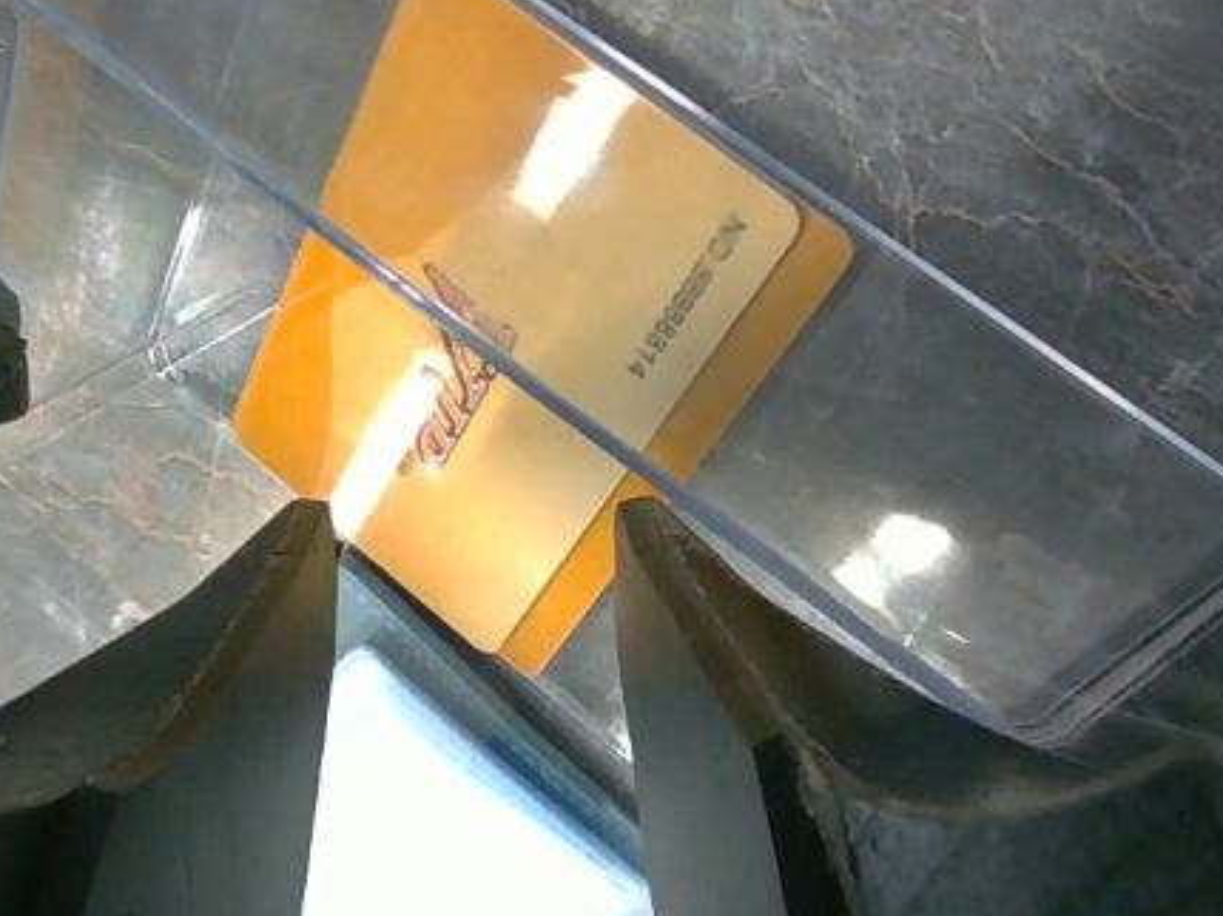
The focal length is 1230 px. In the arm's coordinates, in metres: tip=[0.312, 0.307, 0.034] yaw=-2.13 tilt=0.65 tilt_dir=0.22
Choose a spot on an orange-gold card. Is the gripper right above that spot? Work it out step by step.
Orange-gold card: at (629, 263)
Going straight down, the gripper lands at: (555, 447)
Error right in the image: about 0.009 m
Error up in the image: about 0.028 m
Image right, in the arm's axes = (cos(yaw), sin(yaw)) = (cos(-2.13), sin(-2.13)) = (-0.531, -0.848)
Image up, in the arm's axes = (-sin(yaw), cos(yaw)) = (0.848, -0.531)
Move = error right * image right + error up * image up = 0.009 * (-0.531, -0.848) + 0.028 * (0.848, -0.531) = (0.019, -0.022) m
New position = tip + move = (0.312, 0.307) + (0.019, -0.022) = (0.331, 0.285) m
Distance to move = sqrt(0.019^2 + (-0.022)^2) = 0.029 m
Lined up (within 0.02 m)? 0.029 >= 0.02, so no
